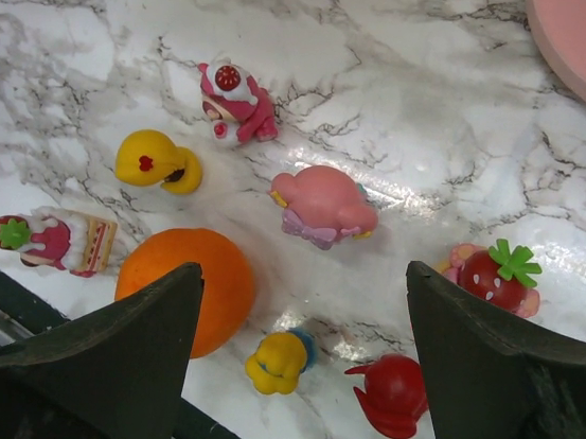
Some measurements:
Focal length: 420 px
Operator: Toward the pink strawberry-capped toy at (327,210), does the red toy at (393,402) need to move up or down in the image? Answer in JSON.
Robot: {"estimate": "up"}
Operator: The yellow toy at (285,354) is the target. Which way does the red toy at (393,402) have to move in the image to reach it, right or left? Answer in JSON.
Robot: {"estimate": "left"}
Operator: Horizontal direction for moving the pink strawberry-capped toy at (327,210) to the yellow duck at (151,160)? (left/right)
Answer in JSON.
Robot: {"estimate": "left"}
